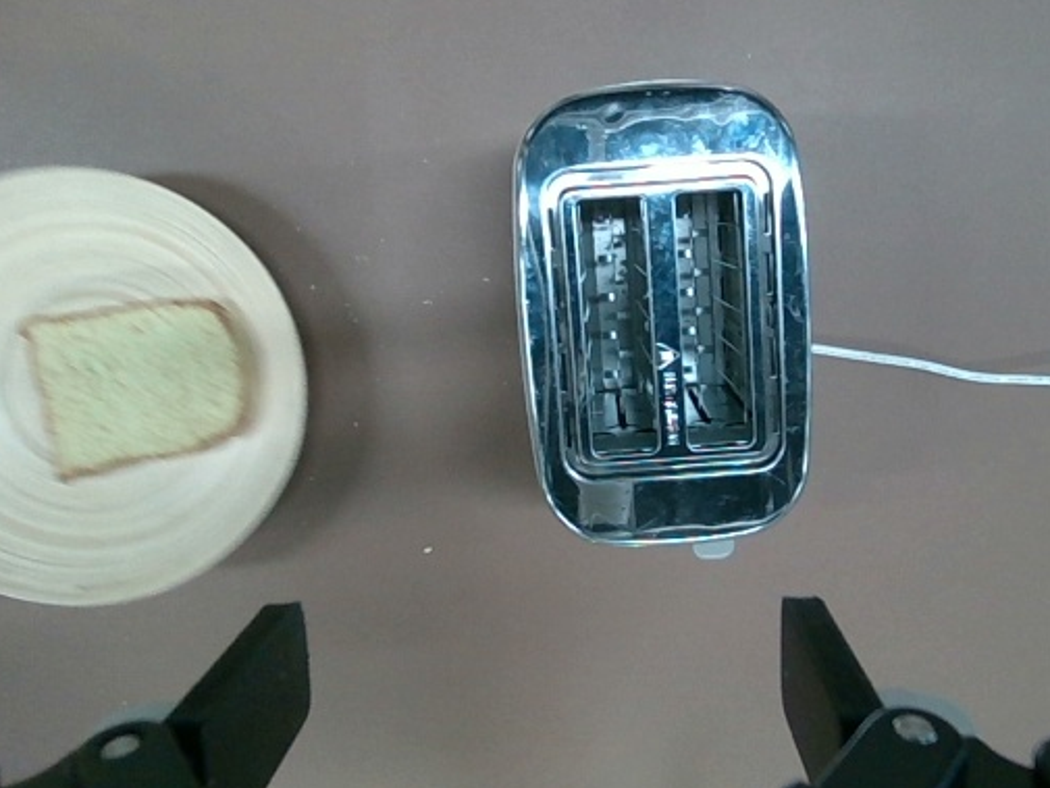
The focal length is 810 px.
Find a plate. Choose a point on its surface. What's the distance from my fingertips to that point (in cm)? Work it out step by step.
Where the fingertips would meet: at (544, 614), depth ≈ 16.4 cm
Plate: at (25, 244), depth ≈ 57.4 cm
Forward = object depth - fingertip depth = 57.4 - 16.4 = 41.0 cm
Right of the fingertips ≈ -40.0 cm
Down from the fingertips ≈ -11.5 cm
Total distance = sqrt(forward^2 + right^2 + down^2) = sqrt(41.0^2 + (-40.0)^2 + (-11.5)^2) = 58.4 cm
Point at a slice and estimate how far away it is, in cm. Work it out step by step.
Location: (142, 381)
Edges: (42, 400), (245, 357)
Size in pixels = sqrt((245 - 42)^2 + (400 - 357)^2) = 208 px
Actual size ≈ 15.3 cm
Distance from the camera = focal length * actual size / size in pixels = 810 * 15.3 / 208 = 59.6 cm
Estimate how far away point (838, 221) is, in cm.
59.4
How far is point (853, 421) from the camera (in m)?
0.615
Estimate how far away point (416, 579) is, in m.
0.633
